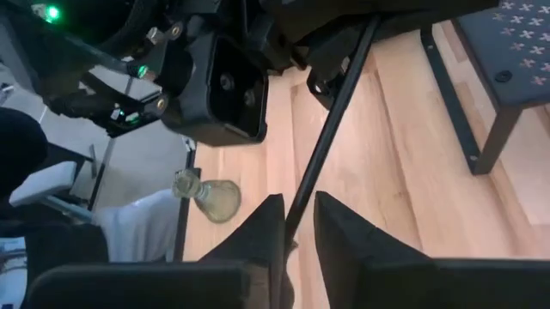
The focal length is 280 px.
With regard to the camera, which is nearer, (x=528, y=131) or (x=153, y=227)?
(x=528, y=131)

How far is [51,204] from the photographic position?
43.31 inches

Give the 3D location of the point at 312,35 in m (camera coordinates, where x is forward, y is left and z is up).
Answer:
(0.126, -0.018, 0.055)

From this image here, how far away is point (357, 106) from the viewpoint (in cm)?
38.8

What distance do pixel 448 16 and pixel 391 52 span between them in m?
0.333

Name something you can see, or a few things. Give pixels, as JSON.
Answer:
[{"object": "stem", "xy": [294, 215]}]

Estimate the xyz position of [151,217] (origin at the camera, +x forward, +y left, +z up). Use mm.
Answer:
(796, 346, -177)

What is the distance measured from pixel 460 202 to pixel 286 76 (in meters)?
0.317

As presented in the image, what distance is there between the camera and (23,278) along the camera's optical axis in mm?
584

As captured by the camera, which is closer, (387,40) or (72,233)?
(387,40)

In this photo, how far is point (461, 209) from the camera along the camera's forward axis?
281 mm

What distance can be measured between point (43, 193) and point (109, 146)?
62.23 inches

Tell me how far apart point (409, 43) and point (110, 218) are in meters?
0.888

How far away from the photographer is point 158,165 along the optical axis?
183.4 cm

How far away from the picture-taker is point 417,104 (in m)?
0.348

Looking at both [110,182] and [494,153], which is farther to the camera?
[110,182]

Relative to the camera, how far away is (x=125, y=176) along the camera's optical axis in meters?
1.982

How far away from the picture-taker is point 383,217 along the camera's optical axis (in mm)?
314
